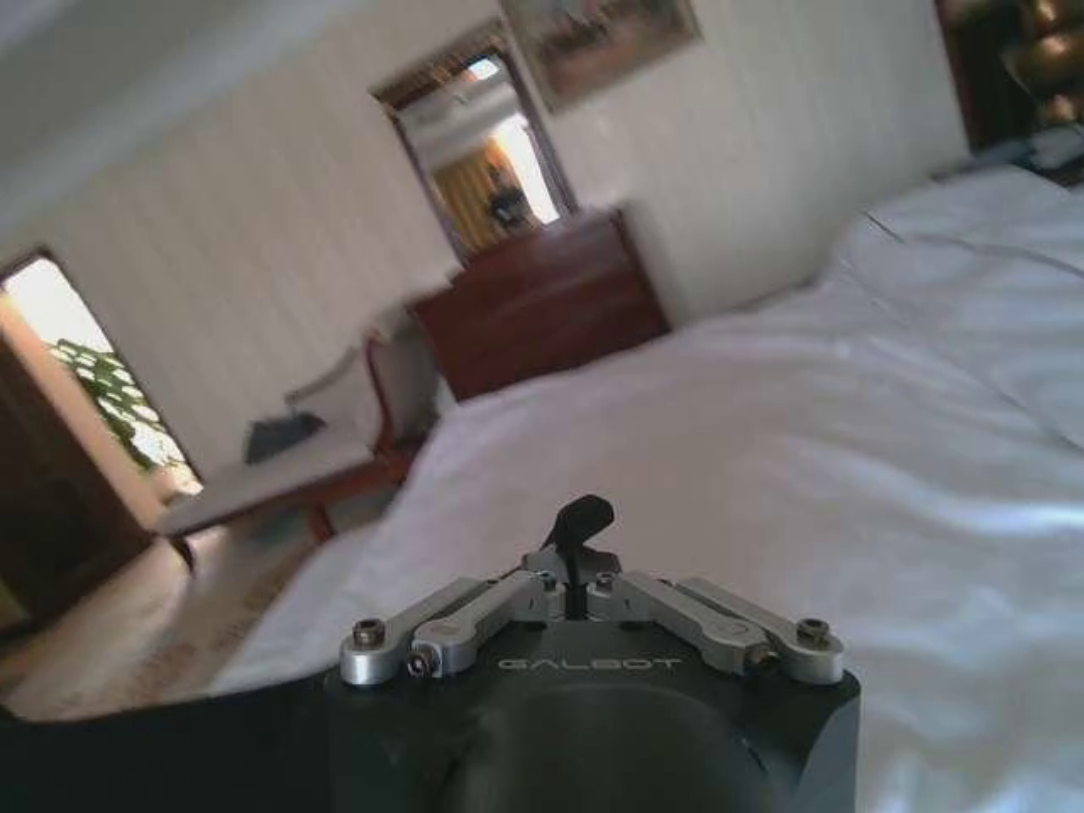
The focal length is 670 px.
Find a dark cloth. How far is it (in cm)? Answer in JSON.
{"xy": [273, 436], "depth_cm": 382.2}
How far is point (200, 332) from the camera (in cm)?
407.5
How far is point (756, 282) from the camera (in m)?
3.441
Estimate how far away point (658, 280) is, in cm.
352.3
